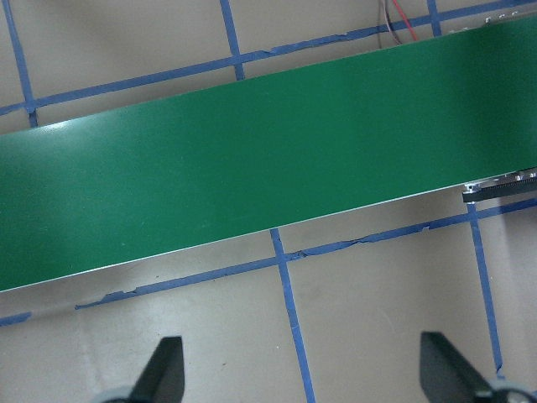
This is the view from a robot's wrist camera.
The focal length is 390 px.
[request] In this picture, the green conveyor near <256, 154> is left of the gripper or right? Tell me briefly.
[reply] It's left for the green conveyor near <256, 154>.
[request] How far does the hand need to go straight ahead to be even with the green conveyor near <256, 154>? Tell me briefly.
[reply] Something like 240 millimeters.
